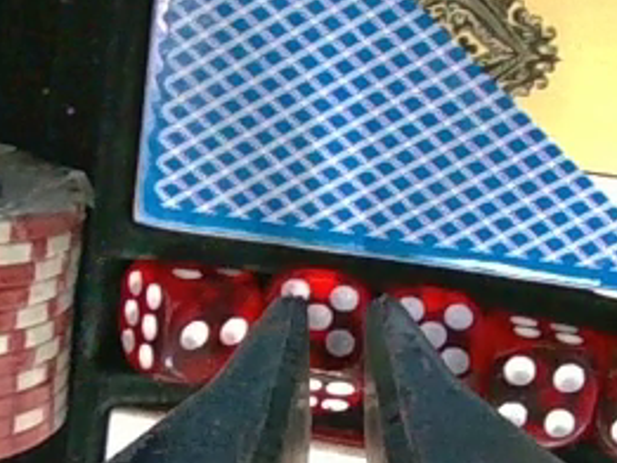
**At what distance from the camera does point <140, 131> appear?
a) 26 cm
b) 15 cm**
b

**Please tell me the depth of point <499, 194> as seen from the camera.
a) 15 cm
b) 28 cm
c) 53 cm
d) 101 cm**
a

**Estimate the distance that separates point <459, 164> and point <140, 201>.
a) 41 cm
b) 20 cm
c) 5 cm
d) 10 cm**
c

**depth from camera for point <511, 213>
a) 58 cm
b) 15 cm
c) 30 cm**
b

